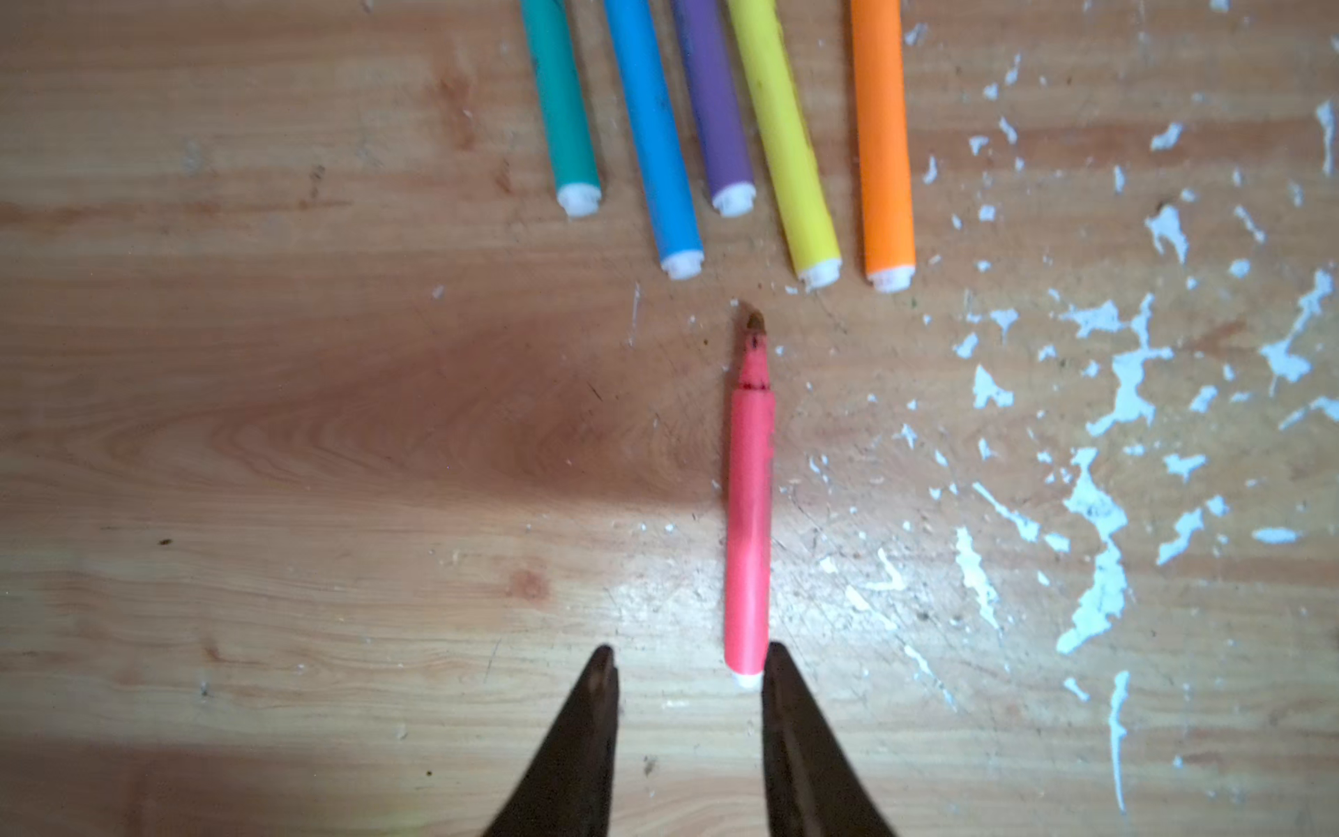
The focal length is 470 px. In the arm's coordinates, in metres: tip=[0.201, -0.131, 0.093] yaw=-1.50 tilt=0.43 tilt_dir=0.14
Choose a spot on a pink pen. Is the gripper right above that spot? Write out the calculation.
Pink pen: pixel (748, 506)
Spot straight below the gripper: (682, 538)
Error right in the image ≈ 0.023 m
Error up in the image ≈ 0.015 m
Image right, in the arm's axes = (cos(yaw), sin(yaw)) = (cos(-1.50), sin(-1.50)) = (0.071, -0.997)
Image up, in the arm's axes = (-sin(yaw), cos(yaw)) = (0.997, 0.071)
Move = error right × image right + error up × image up = 0.023 × (0.071, -0.997) + 0.015 × (0.997, 0.071) = (0.017, -0.022) m
Target = tip + move = (0.201, -0.131) + (0.017, -0.022) = (0.218, -0.153) m
Distance to move = √(0.017² + (-0.022)²) = 0.028 m
Lined up (within 0.02 m)? 0.028 ≥ 0.02, so no
